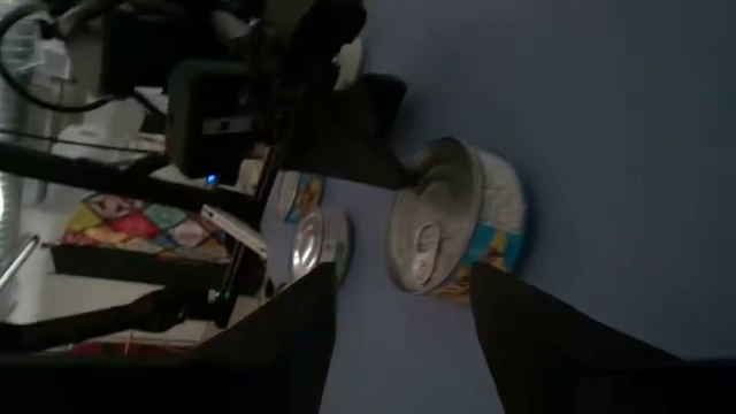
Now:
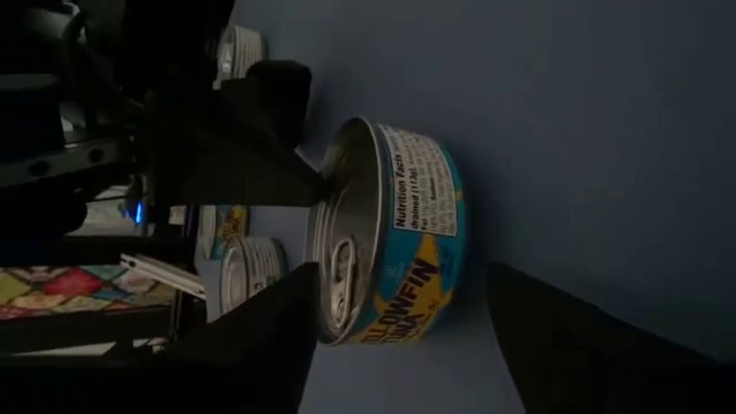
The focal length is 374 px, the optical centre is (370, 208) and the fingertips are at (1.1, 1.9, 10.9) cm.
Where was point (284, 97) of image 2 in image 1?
[381, 100]
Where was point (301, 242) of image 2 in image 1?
[381, 218]
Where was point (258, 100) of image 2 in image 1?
[367, 105]
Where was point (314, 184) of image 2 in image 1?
[402, 176]
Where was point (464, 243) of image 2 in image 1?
[521, 239]
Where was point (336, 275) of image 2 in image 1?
[418, 247]
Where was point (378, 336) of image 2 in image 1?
[451, 293]
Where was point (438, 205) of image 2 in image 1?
[511, 212]
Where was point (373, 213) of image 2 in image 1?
[463, 210]
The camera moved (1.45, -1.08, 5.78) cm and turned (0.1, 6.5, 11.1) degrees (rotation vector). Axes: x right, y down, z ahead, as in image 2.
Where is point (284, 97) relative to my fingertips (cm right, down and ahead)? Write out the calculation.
Same point in image 1: (381, 100)
Lens distortion: small
Corrected for the turn = (381, 100) rotated by (-0.1, -6.5, -11.1) degrees = (318, 104)
Disparity in x = 318 − 284 = 34 px
Pixels from centre = 318 − 370 = -52 px
Depth = (focal length × move right − pixels from centre × move ahead) ÷ disparity = (374 × 1.45 − (-52) × 5.78) ÷ 34 = (542.3 − (-300.56)) ÷ 34 = 842.86 ÷ 34 = 24.8 cm
Right of the camera = (x − centre x) × depth ÷ focal length = (284 − 370) × 24.8 ÷ 374 = -5.7 cm
Down from the camera = (y − centre y) × depth ÷ focal length = (97 − 208) × 24.8 ÷ 374 = -7.4 cm
From the fingertips = (right, down, depth) − fingertips = (-5.7, -7.4, 24.8) − (1.1, 1.9, 10.9) = (-6.8, -9.3, 13.9) cm
Is that point where the fingertips would close? no
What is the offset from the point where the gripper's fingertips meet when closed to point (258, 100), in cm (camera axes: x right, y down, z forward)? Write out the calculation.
Same point in image 1: (367, 105)
Lens distortion: small
Corrected for the turn = (367, 105) rotated by (-0.1, -6.5, -11.1) degrees = (305, 111)
Disparity in x = 305 − 258 = 47 px
Pixels from centre = 305 − 370 = -65 px
Depth = (focal length × move right − pixels from centre × move ahead) ÷ disparity = (374 × 1.45 − (-65) × 5.78) ÷ 47 = (542.3 − (-375.7)) ÷ 47 = 918 ÷ 47 = 19.5 cm
Right of the camera = (x − centre x) × depth ÷ focal length = (258 − 370) × 19.5 ÷ 374 = -5.8 cm
Down from the camera = (y − centre y) × depth ÷ focal length = (100 − 208) × 19.5 ÷ 374 = -5.6 cm
From the fingertips = (right, down, depth) − fingertips = (-5.8, -5.6, 19.5) − (1.1, 1.9, 10.9) = (-6.9, -7.5, 8.6) cm
Is that point where the fingertips would close? no
